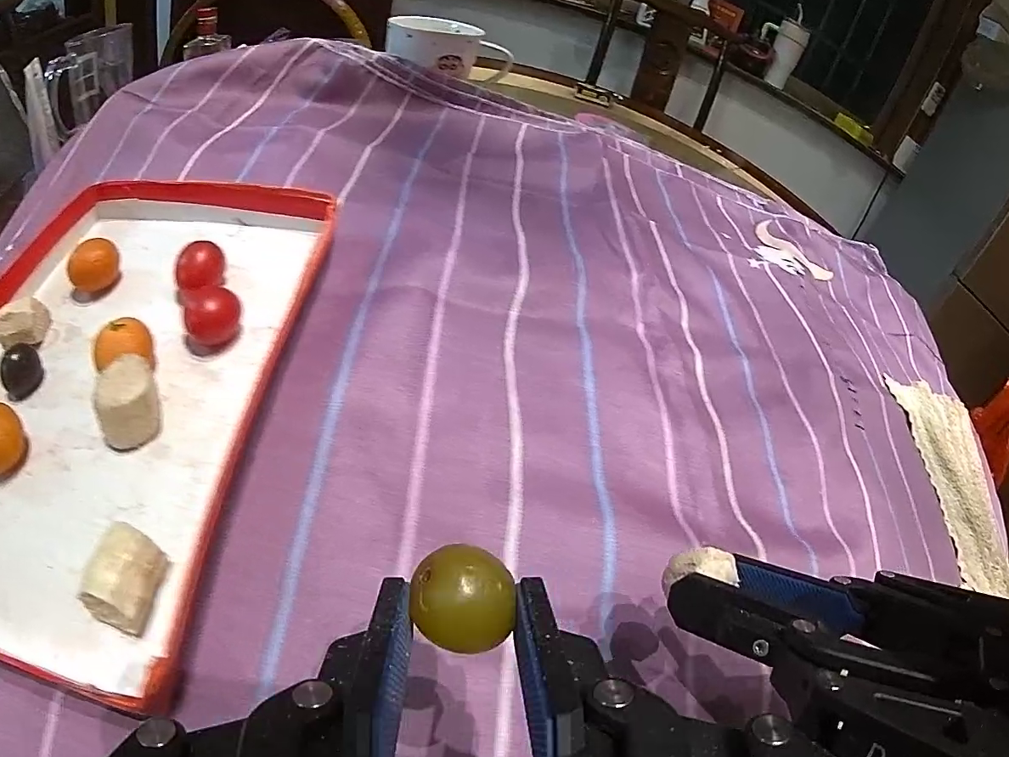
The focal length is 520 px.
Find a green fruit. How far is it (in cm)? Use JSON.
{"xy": [463, 600], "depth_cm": 10.9}
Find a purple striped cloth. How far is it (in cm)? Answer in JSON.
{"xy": [576, 354], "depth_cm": 29.2}
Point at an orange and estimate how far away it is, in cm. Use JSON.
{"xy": [123, 336], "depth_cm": 20.4}
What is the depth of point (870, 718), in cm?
6.8
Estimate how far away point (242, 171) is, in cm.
32.1
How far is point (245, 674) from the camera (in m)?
0.17
